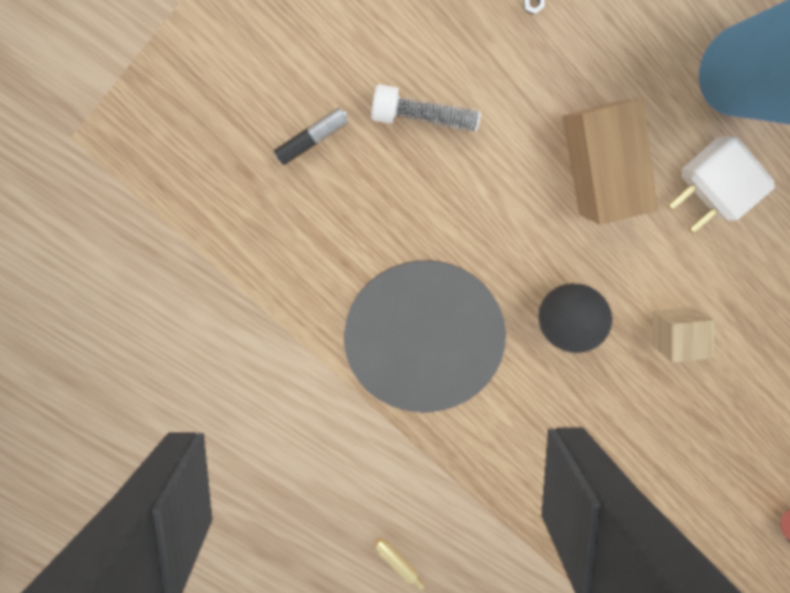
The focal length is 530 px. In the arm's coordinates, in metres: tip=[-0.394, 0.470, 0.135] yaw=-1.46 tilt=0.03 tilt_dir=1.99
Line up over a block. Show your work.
Block: at (610, 161)
Spot straight below the gripper: (384, 247)
Offset right in the image ≈ 0.115 m
Offset up in the image ≈ 0.052 m
Image right, in the arm's axes = (cos(yaw), sin(yaw)) = (cos(-1.46), sin(-1.46)) = (0.111, -0.994)
Image up, in the arm's axes = (-sin(yaw), cos(yaw)) = (0.994, 0.111)
Move = offset right × image right + offset up × image up = 0.115 × (0.111, -0.994) + 0.052 × (0.994, 0.111) = (0.064, -0.109) m
Goal = tip + move = (-0.394, 0.470) + (0.064, -0.109) = (-0.330, 0.361) m
Length of the move = √(0.064² + (-0.109)²) = 0.126 m
Lined up to begin with (within 0.02 m)? 0.126 ≥ 0.02, so no
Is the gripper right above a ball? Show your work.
Ball: at (575, 318)
Spot straight below the gripper: (384, 247)
Offset right in the image ≈ 0.102 m
Offset up in the image ≈ -0.030 m
Image right, in the arm's axes = (cos(yaw), sin(yaw)) = (cos(-1.46), sin(-1.46)) = (0.111, -0.994)
Image up, in the arm's axes = (-sin(yaw), cos(yaw)) = (0.994, 0.111)
Move = offset right × image right + offset up × image up = 0.102 × (0.111, -0.994) + (-0.030) × (0.994, 0.111) = (-0.018, -0.105) m
Goal = tip + move = (-0.394, 0.470) + (-0.018, -0.105) = (-0.412, 0.365) m
Length of the move = √((-0.018)² + (-0.105)²) = 0.107 m
Lined up (within 0.02 m)? 0.107 ≥ 0.02, so no
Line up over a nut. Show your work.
Nut: at (540, 2)
Spot straight below the gripper: (384, 247)
Offset right in the image ≈ 0.082 m
Offset up in the image ≈ 0.132 m
Image right, in the arm's axes = (cos(yaw), sin(yaw)) = (cos(-1.46), sin(-1.46)) = (0.111, -0.994)
Image up, in the arm's axes = (-sin(yaw), cos(yaw)) = (0.994, 0.111)
Move = offset right × image right + offset up × image up = 0.082 × (0.111, -0.994) + 0.132 × (0.994, 0.111) = (0.140, -0.067) m
Goal = tip + move = (-0.394, 0.470) + (0.140, -0.067) = (-0.254, 0.403) m
Length of the move = √(0.140² + (-0.067)²) = 0.155 m
Lined up to begin with (within 0.02 m)? 0.155 ≥ 0.02, so no
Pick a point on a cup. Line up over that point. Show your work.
Cup: at (784, 62)
Spot straight below the gripper: (384, 247)
Offset right in the image ≈ 0.163 m
Offset up in the image ≈ 0.094 m
Image right, in the arm's axes = (cos(yaw), sin(yaw)) = (cos(-1.46), sin(-1.46)) = (0.111, -0.994)
Image up, in the arm's axes = (-sin(yaw), cos(yaw)) = (0.994, 0.111)
Move = offset right × image right + offset up × image up = 0.163 × (0.111, -0.994) + 0.094 × (0.994, 0.111) = (0.112, -0.152) m
Goal = tip + move = (-0.394, 0.470) + (0.112, -0.152) = (-0.282, 0.318) m
Length of the move = √(0.112² + (-0.152)²) = 0.189 m
Lined up to begin with (within 0.02 m)? 0.189 ≥ 0.02, so no
